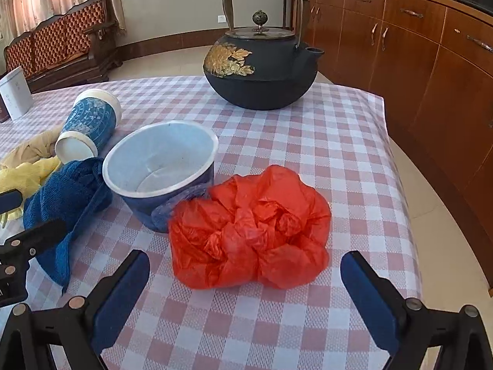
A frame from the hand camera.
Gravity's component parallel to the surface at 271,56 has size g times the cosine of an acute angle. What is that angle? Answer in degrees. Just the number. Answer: 42
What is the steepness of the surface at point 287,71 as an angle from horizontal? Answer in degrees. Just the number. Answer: 70
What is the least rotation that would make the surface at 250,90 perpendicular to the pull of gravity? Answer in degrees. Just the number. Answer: 67
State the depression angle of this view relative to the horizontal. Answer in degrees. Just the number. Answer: 46
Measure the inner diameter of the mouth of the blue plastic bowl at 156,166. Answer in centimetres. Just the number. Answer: 8
